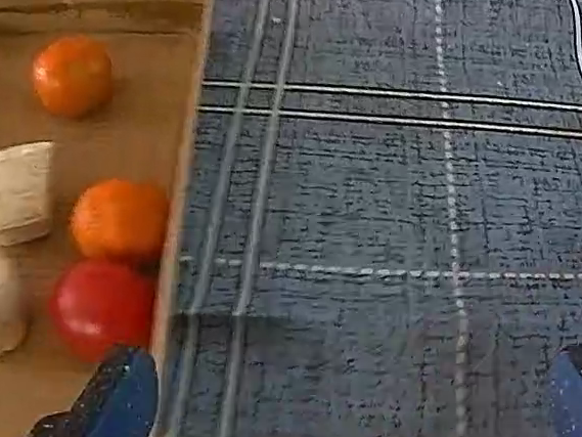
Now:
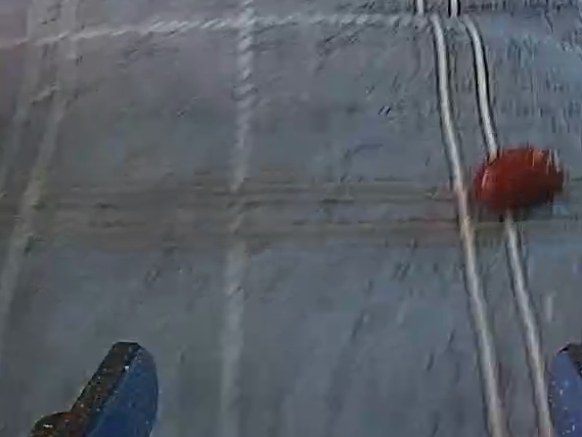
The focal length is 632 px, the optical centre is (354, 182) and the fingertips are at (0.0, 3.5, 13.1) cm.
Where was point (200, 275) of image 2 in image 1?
[422, 148]
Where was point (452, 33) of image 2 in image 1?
out of view
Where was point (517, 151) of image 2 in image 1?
out of view
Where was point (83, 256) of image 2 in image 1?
[330, 130]
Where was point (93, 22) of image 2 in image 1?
out of view
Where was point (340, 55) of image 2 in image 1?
[506, 13]
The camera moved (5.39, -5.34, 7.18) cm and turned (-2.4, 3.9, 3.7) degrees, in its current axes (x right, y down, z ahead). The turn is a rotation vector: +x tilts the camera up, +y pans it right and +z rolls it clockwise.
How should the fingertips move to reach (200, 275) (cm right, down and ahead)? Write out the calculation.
Match in image 1: (422, 148)
Lens distortion: small
Without the rotation = (422, 148) rotated by (2.4, -3.9, -3.7) degrees = (376, 119)
Parallax in x = 376 − 200 = 176 px
Pixels from centre = 376 − 354 = 22 px
Depth = (focal length × move right − pixels from centre × move ahead) / parallax = (632 × 5.39 − 22 × 7.18) / 176 = (3406.48 − 157.96) / 176 = 3248.52 / 176 = 18.5 cm
Right of the camera = (x − centre x) × depth / focal length = (200 − 354) × 18.5 / 632 = -4.5 cm
Down from the camera = (y − centre y) × depth / focal length = (275 − 182) × 18.5 / 632 = 2.7 cm
From the fingertips = (right, down, depth) − fingertips = (-4.5, 2.7, 18.5) − (0.0, 3.5, 13.1) = (-4.5, -0.8, 5.4) cm
Between the fingers? no
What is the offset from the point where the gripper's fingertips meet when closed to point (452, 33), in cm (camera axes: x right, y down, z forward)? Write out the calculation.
Match in image 1: out of view, so can't triangulate
Estimated depth ≈ 23.6 cm
Right of the camera ≈ 3.8 cm
Down from the camera ≈ -5.7 cm
From the fingertips = (right, down, depth) − fingertips = (3.8, -5.7, 23.6) − (0.0, 3.5, 13.1) = (3.8, -9.2, 10.5) cm
Between the fingers? no
